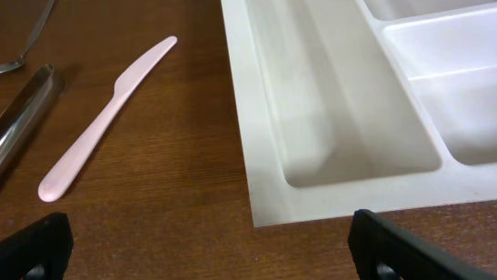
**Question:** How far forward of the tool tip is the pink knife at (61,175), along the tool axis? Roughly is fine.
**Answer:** Approximately 11 cm.

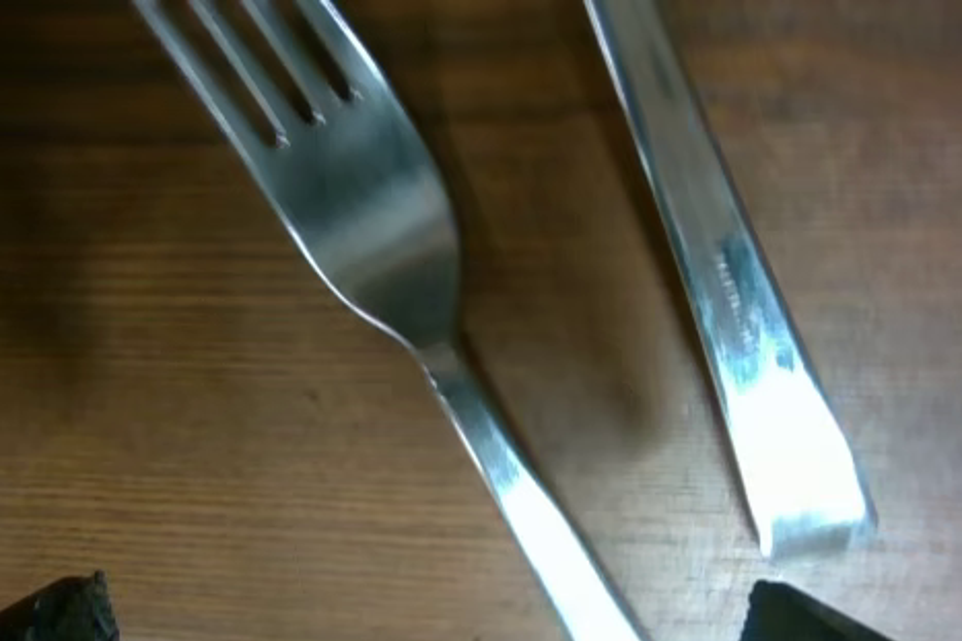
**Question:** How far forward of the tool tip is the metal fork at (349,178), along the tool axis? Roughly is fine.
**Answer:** Approximately 4 cm.

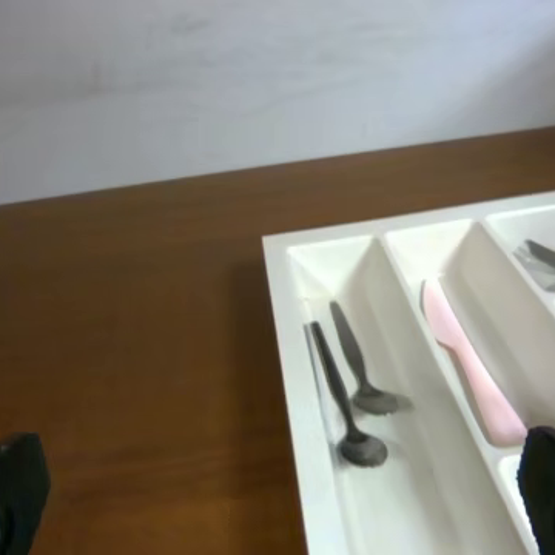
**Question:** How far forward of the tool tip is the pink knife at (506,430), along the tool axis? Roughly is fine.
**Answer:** Approximately 16 cm.

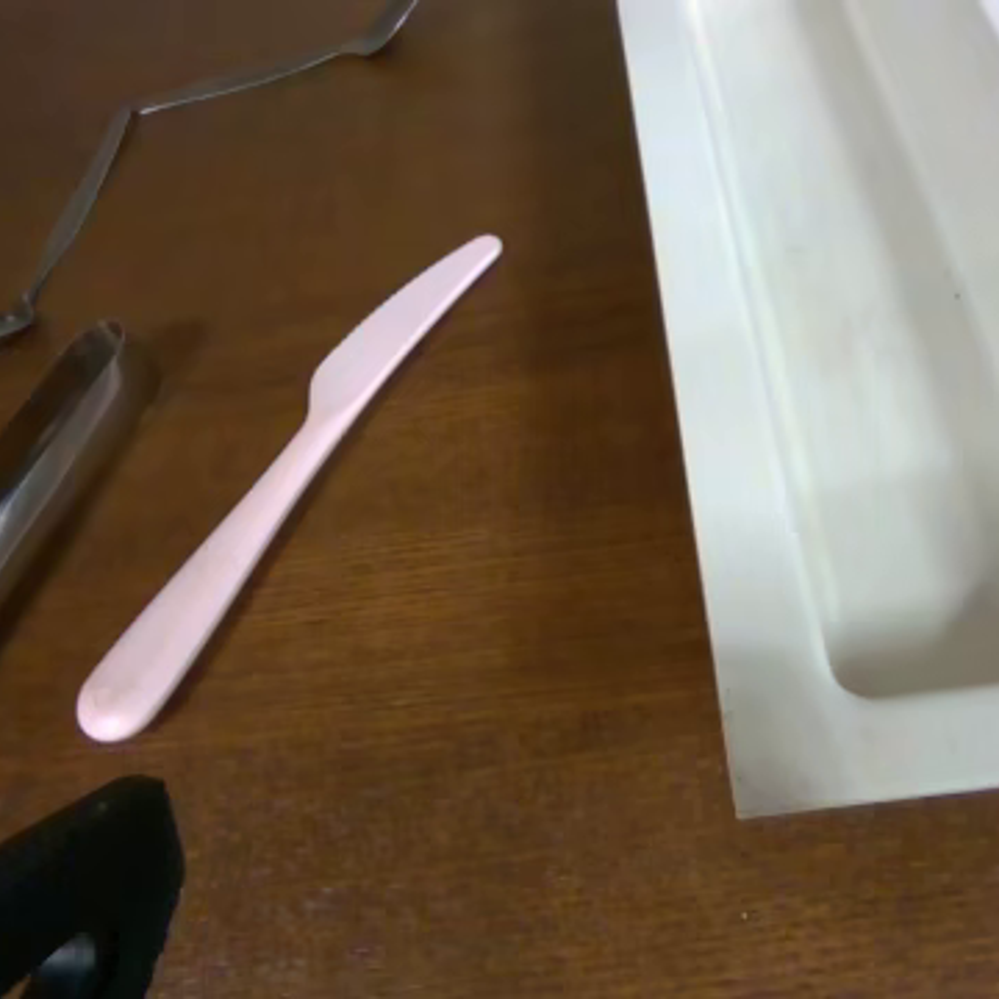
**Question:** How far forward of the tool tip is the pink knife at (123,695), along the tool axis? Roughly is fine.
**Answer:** Approximately 10 cm.

